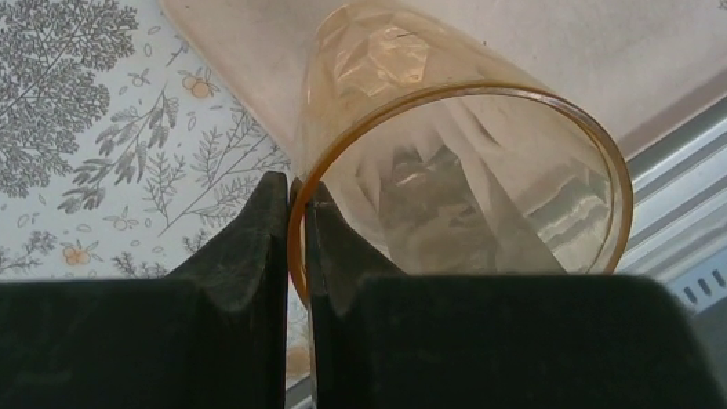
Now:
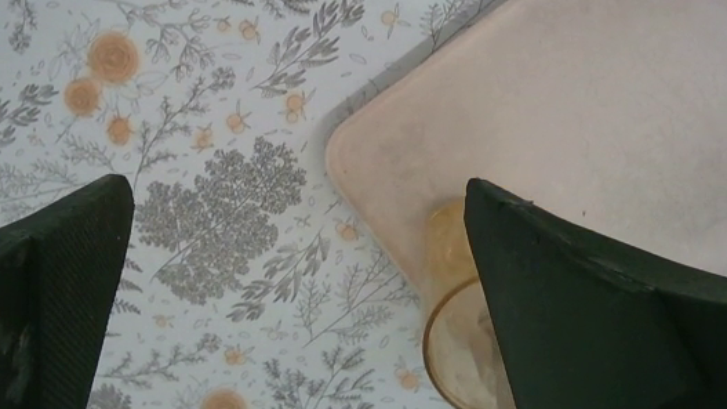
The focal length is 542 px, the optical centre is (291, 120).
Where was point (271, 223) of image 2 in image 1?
[98, 83]
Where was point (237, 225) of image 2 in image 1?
[54, 90]
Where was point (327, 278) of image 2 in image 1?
[179, 148]
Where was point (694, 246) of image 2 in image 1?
[603, 75]
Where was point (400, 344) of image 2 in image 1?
hidden
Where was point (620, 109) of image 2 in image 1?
out of view
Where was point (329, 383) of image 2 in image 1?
hidden
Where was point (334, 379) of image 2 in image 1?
hidden
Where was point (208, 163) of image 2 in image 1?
[1, 7]
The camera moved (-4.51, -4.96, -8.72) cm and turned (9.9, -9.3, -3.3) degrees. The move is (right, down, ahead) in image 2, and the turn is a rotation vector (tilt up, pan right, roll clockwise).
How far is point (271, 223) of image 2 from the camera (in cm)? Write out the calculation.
In image 1: (98, 83)
Lens distortion: small
Without the rotation = (98, 83) rotated by (-9.9, 9.3, 3.3) degrees = (192, 168)
Parallax in x = 192 - 271 = -79 px
Pixels from centre = 192 - 291 = -99 px
Depth = (focal length * move right - pixels from centre * move ahead) / parallax = (542 * (-4.51) - (-99) * (-8.72)) / (-79) = (-2444.42 - 863.28) / (-79) = -3307.7 / (-79) = 41.9 cm
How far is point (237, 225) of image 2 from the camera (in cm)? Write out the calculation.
In image 1: (54, 90)
Lens distortion: small
Without the rotation = (54, 90) rotated by (-9.9, 9.3, 3.3) degrees = (152, 173)
Parallax in x = 152 - 237 = -85 px
Pixels from centre = 152 - 291 = -139 px
Depth = (focal length * move right - pixels from centre * move ahead) / parallax = (542 * (-4.51) - (-139) * (-8.72)) / (-85) = (-2444.42 - 1212.08) / (-85) = -3656.5 / (-85) = 43.0 cm
